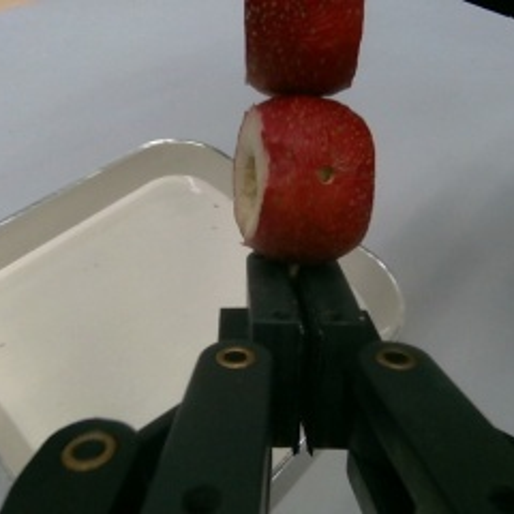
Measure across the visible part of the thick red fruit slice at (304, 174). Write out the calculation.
True size ~ 3.0 cm
Edges: (304, 97), (304, 262)
Size in the image = 262 - 97 = 165 px
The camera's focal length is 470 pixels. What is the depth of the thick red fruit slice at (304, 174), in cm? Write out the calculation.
Distance = focal length * true size / size in the image = 470 * 3.0 / 165 = 8.5 cm
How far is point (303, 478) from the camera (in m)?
0.156
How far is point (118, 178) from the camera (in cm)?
22.7
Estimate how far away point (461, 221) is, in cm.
23.7
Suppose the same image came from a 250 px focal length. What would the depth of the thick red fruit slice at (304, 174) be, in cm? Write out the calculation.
Distance = focal length * true size / size in the image = 250 * 3.0 / 165 = 4.5 cm
